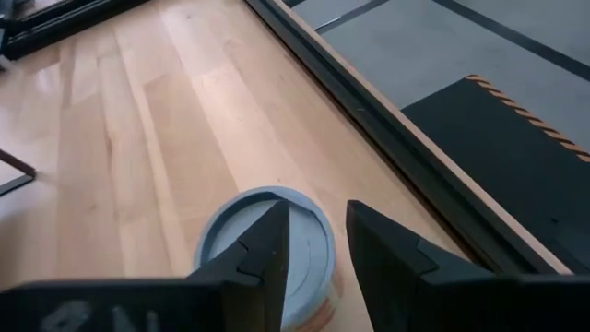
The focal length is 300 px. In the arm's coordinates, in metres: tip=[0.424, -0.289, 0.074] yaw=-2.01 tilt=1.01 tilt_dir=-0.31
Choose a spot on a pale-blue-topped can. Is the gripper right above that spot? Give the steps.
Pale-blue-topped can: at (309, 251)
Where the gripper would land: (329, 244)
Error right in the image ~ -0.009 m
Error up in the image ~ -0.002 m
Image right, in the arm's axes = (cos(yaw), sin(yaw)) = (cos(-2.01), sin(-2.01)) = (-0.425, -0.905)
Image up, in the arm's axes = (-sin(yaw), cos(yaw)) = (0.905, -0.425)
Move = error right * image right + error up * image up = -0.009 * (-0.425, -0.905) + (-0.002) * (0.905, -0.425) = (0.002, 0.009) m
Target = tip + move = (0.424, -0.289) + (0.002, 0.009) = (0.426, -0.280) m
Length of the move = sqrt(0.002**2 + 0.009**2) = 0.009 m
Lined up (within 0.02 m)? 0.009 < 0.02, so yes
